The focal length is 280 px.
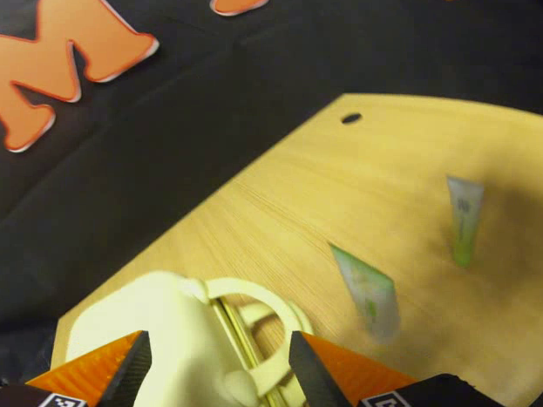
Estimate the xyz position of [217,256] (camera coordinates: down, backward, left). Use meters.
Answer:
(0.105, -0.469, 0.092)

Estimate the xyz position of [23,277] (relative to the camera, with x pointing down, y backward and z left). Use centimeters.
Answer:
(20.5, -45.7, 59.5)

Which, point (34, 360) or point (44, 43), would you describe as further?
point (34, 360)

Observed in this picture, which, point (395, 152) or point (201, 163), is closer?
point (395, 152)

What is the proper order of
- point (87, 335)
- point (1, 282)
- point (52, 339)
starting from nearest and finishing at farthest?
point (87, 335) < point (1, 282) < point (52, 339)

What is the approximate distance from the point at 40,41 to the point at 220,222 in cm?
55.3

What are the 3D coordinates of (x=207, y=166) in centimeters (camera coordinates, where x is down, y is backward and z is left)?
(-9.5, -59.8, 13.8)

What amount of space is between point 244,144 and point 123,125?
0.857 feet

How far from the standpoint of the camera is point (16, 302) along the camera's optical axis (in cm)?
46.2

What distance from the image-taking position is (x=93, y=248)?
0.54m

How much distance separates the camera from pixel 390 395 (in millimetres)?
70

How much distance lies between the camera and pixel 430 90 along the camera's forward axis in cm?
57.8

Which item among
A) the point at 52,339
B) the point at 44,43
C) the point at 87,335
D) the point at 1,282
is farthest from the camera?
the point at 52,339

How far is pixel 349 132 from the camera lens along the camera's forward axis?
539 millimetres

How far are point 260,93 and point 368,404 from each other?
57.7 centimetres

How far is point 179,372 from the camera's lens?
17.4cm

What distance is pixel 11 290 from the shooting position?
44.6 centimetres

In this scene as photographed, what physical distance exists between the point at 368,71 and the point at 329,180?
0.33 metres

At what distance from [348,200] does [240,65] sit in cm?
35.4

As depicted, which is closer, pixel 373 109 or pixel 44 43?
pixel 44 43

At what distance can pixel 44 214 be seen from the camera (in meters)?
0.44

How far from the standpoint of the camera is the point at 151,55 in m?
0.42

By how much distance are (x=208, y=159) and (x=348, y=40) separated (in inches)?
17.16
